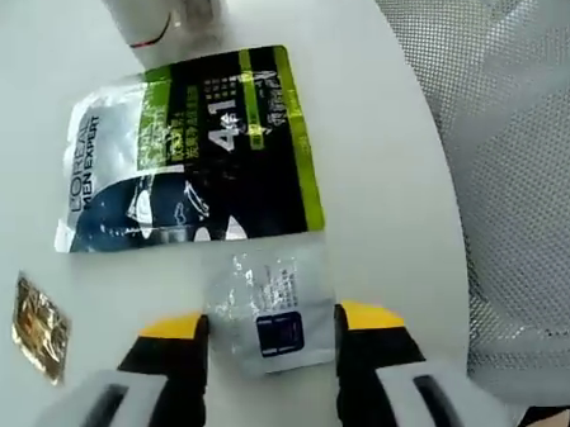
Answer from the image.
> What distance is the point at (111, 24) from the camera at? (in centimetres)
Roughly 15.7 cm.
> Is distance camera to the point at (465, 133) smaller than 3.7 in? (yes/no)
no
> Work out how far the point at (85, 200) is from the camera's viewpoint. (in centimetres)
Maybe 12.8 cm.
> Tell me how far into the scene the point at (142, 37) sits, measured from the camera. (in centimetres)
Around 11.0 cm.
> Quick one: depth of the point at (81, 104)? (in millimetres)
141 mm, roughly.
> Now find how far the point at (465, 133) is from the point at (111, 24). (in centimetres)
That's roughly 30.6 cm.
